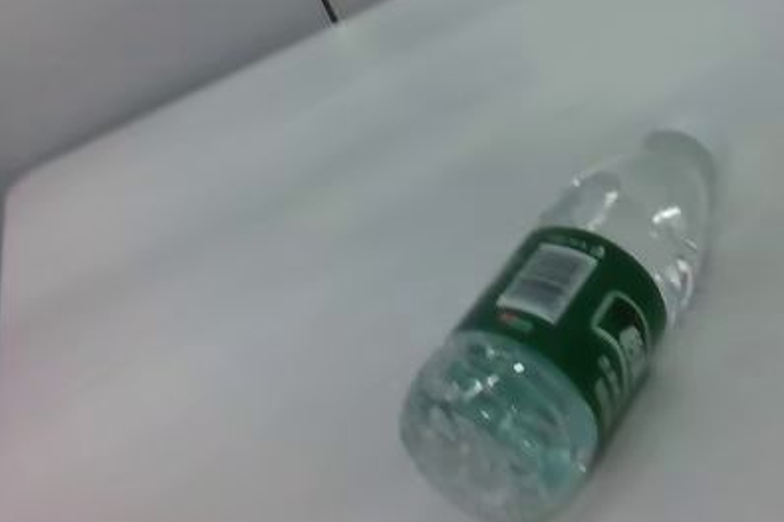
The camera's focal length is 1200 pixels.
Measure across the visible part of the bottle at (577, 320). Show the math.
Real size ≈ 5.7 cm
Edge pixels: (501, 274), (649, 363)
Apparent size = √((649 - 501)² + (363 - 274)²) = 173 px
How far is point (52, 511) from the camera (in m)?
0.471
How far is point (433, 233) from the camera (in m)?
0.551
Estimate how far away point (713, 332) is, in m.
0.423
